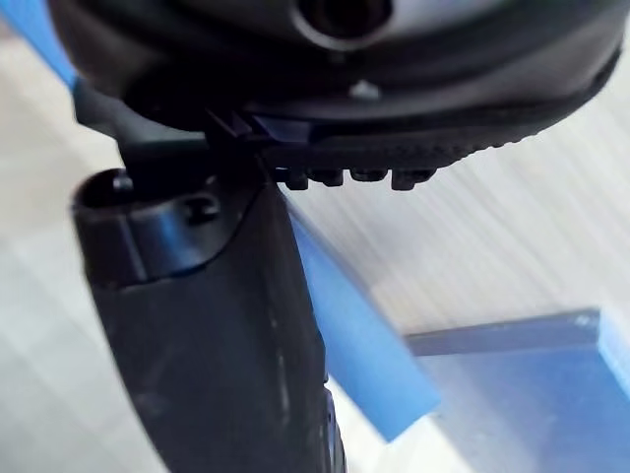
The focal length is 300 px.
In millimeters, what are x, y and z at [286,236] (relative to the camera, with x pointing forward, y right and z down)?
(69, -8, -1)

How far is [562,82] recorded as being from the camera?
50 mm

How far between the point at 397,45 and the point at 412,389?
0.386 ft

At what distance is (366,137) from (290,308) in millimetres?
39

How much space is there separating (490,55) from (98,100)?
6.4cm

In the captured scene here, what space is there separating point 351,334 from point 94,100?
95 millimetres

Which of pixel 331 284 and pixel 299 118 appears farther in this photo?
pixel 331 284

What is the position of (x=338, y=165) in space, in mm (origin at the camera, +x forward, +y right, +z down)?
(67, 4, -17)

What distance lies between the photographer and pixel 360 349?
0.356ft

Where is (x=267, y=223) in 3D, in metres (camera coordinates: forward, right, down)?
(0.060, -0.011, -0.004)

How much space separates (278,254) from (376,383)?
0.078m

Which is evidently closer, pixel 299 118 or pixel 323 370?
pixel 299 118

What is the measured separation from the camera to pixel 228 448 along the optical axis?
0.060 m

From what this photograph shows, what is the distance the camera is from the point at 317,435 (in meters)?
0.076

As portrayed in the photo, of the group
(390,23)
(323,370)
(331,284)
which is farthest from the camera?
(331,284)

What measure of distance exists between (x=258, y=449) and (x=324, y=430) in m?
0.024

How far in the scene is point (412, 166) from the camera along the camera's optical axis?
0.227ft

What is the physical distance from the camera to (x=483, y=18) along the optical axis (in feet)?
0.127

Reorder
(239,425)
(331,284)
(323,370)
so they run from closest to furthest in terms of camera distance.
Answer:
(239,425) → (323,370) → (331,284)

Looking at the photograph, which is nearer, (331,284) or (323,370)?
(323,370)

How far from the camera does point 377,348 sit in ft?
0.358

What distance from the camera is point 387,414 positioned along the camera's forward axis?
0.384ft

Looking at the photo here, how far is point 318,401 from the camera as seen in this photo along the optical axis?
76mm
